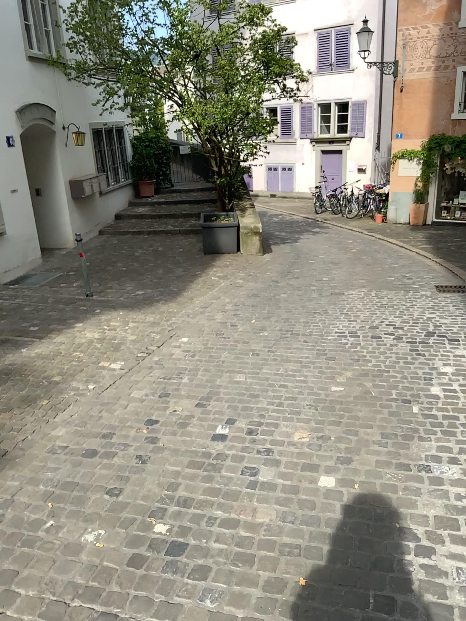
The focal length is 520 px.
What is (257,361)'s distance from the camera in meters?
4.27

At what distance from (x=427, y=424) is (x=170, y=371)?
6.48 ft

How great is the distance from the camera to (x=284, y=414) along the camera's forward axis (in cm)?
333

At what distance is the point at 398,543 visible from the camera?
216cm

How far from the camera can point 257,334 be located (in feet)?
16.2

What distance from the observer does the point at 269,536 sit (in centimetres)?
224

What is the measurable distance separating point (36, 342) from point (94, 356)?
713 millimetres

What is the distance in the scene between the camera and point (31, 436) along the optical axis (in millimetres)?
3170

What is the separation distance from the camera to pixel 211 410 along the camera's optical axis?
3445mm

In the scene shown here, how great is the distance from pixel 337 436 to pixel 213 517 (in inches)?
38.5

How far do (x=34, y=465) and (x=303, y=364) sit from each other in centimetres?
217

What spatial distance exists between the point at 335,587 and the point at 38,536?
1297 millimetres

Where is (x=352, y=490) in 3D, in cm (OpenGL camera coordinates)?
(59, -91, -253)

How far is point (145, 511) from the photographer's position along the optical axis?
7.99 ft

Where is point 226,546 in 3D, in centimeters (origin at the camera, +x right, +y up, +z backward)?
(-3, -103, -219)

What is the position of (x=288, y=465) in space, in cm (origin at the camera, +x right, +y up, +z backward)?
(30, -87, -276)

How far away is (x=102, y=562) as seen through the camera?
6.95 feet

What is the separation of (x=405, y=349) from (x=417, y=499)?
2.15 meters
